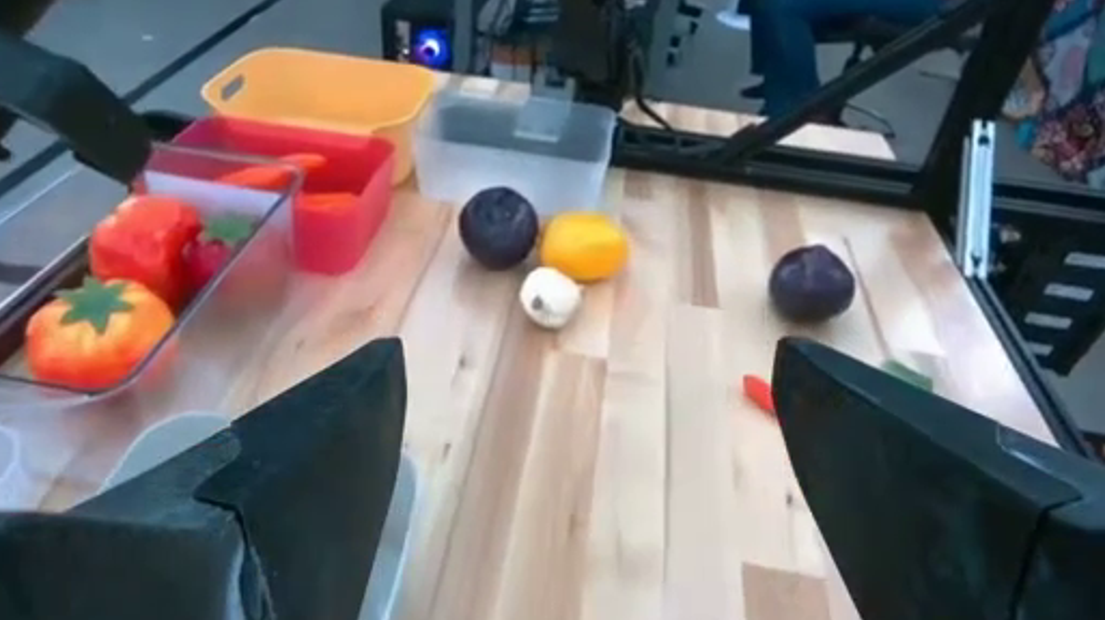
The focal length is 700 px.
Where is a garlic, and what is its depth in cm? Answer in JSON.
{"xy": [550, 291], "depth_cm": 52.3}
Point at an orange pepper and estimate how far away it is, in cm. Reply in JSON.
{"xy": [263, 177], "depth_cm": 52.1}
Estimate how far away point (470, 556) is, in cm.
38.4
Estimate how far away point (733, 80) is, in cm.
306.3
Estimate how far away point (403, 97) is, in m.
0.740
